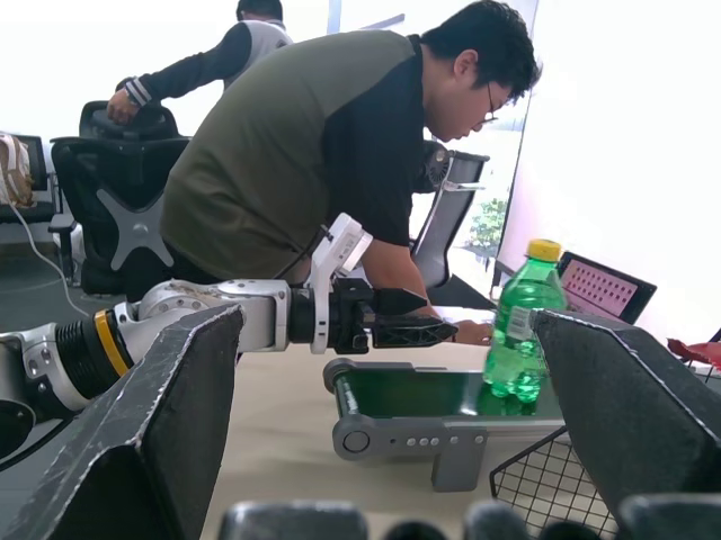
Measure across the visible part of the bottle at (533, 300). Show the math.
True span ~ 16.3 cm
Edge pixels: (506, 396), (550, 242)
Apparent span = sqrt((550 - 506)**2 + (396 - 242)**2) = 160 px
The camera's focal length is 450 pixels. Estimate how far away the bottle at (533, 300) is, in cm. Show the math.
Depth = focal length * true span / apparent span = 450 * 16.3 / 160 = 45.8 cm
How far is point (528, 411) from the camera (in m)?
0.424
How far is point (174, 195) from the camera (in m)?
0.867
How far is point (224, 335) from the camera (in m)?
0.089
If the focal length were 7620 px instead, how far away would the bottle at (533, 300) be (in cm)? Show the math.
Depth = focal length * true span / apparent span = 7620 * 16.3 / 160 = 776.3 cm
